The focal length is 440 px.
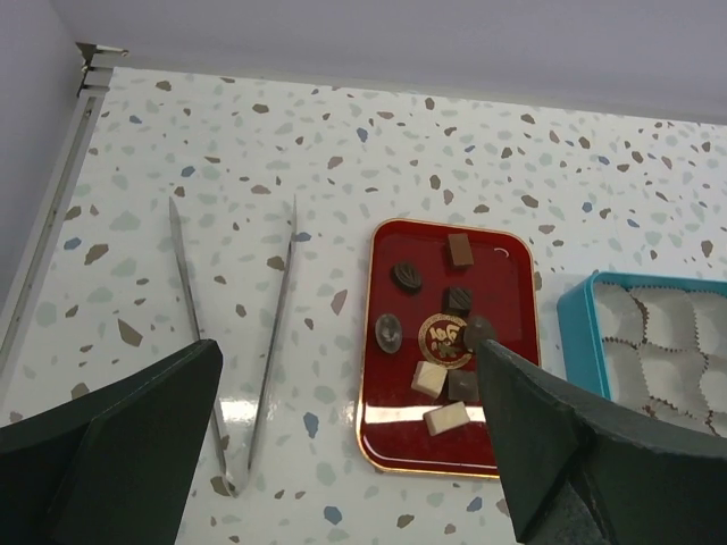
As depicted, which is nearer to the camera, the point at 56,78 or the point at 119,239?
the point at 119,239

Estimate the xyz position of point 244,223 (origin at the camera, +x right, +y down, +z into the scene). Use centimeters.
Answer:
(-12.9, -5.5, 45.5)

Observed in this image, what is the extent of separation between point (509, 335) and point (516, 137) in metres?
0.259

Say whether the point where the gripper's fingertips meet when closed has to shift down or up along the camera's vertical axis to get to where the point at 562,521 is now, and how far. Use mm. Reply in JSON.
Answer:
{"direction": "down", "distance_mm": 23}

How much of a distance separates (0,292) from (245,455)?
0.924 feet

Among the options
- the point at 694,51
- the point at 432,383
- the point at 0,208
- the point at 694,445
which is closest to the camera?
the point at 694,445

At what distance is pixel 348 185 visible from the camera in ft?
1.603

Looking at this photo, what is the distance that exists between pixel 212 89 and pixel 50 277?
10.81 inches

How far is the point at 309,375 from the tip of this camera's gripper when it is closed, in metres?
0.265

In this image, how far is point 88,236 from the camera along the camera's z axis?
42.9 cm

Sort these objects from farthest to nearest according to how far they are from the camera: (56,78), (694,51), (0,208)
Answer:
(694,51) > (56,78) > (0,208)

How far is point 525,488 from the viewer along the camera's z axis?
0.340 ft

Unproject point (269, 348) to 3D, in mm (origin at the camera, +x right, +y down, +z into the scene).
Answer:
(-92, 66, 405)

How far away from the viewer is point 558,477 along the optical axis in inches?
3.40

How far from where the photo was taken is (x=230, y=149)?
49.0 cm

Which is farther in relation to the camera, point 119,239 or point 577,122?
point 577,122

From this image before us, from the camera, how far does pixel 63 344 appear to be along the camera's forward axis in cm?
38.6

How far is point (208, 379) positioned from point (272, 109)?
1.484ft

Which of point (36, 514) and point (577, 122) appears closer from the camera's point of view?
point (36, 514)

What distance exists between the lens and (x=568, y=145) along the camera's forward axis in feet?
1.813

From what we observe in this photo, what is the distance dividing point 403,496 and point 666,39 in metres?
0.591

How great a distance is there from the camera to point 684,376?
424 millimetres

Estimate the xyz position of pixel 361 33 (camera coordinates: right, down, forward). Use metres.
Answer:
(-0.011, -0.287, 0.520)

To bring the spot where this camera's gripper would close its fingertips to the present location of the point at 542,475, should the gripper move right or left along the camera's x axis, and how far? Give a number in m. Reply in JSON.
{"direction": "right", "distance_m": 0.045}

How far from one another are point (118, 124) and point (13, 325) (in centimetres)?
23.6

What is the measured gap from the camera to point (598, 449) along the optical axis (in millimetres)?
72

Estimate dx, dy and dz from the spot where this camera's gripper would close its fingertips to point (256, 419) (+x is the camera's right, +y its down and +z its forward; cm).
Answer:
(-9.0, 9.9, 23.1)
